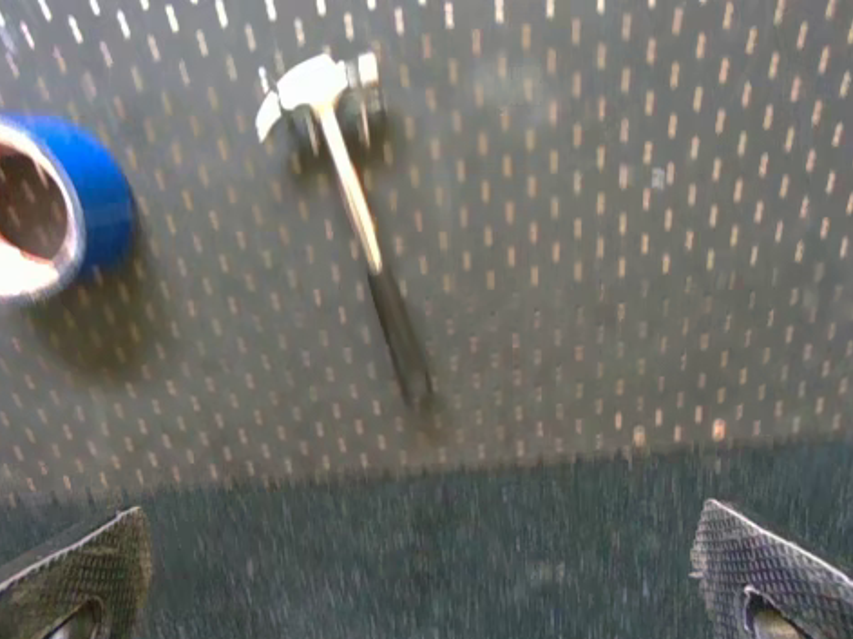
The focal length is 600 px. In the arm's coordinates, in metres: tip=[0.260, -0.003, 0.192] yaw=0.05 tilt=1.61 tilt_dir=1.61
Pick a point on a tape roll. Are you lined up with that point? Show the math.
Tape roll: pixel (9, 187)
Going straight down, the gripper lands: below the picture
Offset right in the picture ~ -0.234 m
Offset up in the picture ~ 0.251 m
Picture right, in the arm's axes = (cos(yaw), sin(yaw)) = (cos(0.05), sin(0.05)) = (0.999, 0.050)
Picture up, in the arm's axes = (-sin(yaw), cos(yaw)) = (-0.050, 0.999)
Move = offset right * picture right + offset up * picture up = -0.234 * (0.999, 0.050) + 0.251 * (-0.050, 0.999) = (-0.246, 0.239) m
Target = tip + move = (0.260, -0.003) + (-0.246, 0.239) = (0.014, 0.236) m
Distance to move = sqrt((-0.246)**2 + 0.239**2) = 0.343 m
Lined up (within 0.02 m)? 0.343 >= 0.02, so no
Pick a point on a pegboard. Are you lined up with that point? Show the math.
Pegboard: pixel (685, 180)
Going straight down, the gripper lands: below the picture
Offset right in the picture ~ 0.139 m
Offset up in the picture ~ 0.252 m
Picture right, in the arm's axes = (cos(yaw), sin(yaw)) = (cos(0.05), sin(0.05)) = (0.999, 0.050)
Picture up, in the arm's axes = (-sin(yaw), cos(yaw)) = (-0.050, 0.999)
Move = offset right * picture right + offset up * picture up = 0.139 * (0.999, 0.050) + 0.252 * (-0.050, 0.999) = (0.126, 0.259) m
Target = tip + move = (0.260, -0.003) + (0.126, 0.259) = (0.386, 0.256) m
Distance to move = sqrt(0.126**2 + 0.259**2) = 0.288 m
Lined up (within 0.02 m)? 0.288 >= 0.02, so no
